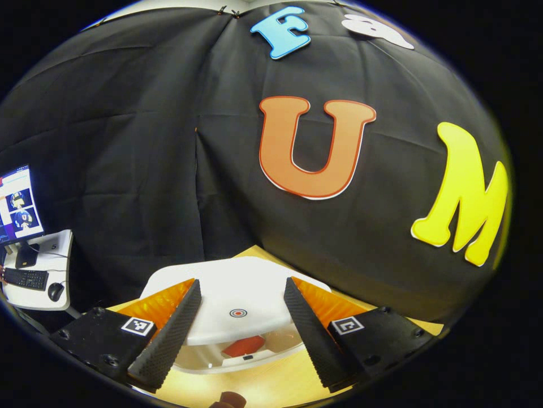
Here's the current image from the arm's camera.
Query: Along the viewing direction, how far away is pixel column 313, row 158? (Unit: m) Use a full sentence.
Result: Pixel column 313, row 158 sits 0.404 m from the camera.
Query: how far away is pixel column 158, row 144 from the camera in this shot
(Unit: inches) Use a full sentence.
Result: Pixel column 158, row 144 lies at roughly 20.4 in from the camera.
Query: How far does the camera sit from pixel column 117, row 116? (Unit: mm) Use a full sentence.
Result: Pixel column 117, row 116 is at a depth of 379 mm.
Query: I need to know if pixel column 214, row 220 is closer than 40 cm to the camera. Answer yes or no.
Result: No.
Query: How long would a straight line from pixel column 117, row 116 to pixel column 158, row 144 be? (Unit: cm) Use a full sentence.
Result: A straight line from pixel column 117, row 116 to pixel column 158, row 144 would be 21.8 cm long.
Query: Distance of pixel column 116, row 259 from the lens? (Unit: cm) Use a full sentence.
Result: Relative to the camera, pixel column 116, row 259 sits at a depth of 56.2 cm.
